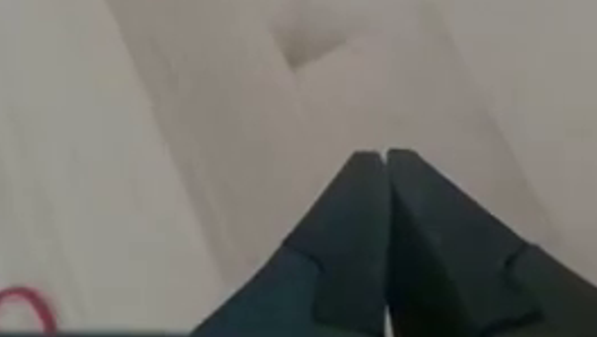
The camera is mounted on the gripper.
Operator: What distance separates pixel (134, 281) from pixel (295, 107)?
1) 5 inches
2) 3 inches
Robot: 2) 3 inches
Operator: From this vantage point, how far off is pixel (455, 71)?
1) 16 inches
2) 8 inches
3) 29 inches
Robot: 2) 8 inches
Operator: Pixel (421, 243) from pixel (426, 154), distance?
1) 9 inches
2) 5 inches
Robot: 2) 5 inches
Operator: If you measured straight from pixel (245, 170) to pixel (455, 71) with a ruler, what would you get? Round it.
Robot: 3 inches
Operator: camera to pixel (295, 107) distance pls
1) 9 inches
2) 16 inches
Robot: 1) 9 inches
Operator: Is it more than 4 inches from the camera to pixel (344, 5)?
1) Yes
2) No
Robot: 1) Yes
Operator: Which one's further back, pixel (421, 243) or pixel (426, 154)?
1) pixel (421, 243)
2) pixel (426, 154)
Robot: 2) pixel (426, 154)
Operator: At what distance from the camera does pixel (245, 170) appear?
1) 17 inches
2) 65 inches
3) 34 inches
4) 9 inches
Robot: 4) 9 inches
